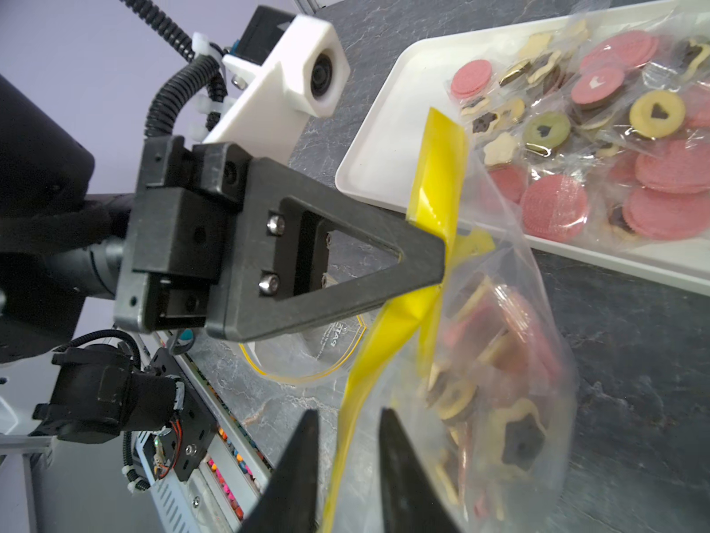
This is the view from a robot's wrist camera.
**Which way, left or right, should you tell someone standing behind the camera and facing the same way to turn so the pink cookie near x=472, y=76 is straight ahead?**
right

**To blur out the pink cookie for privacy, which half of the image can stay sharp, left or right?**
left

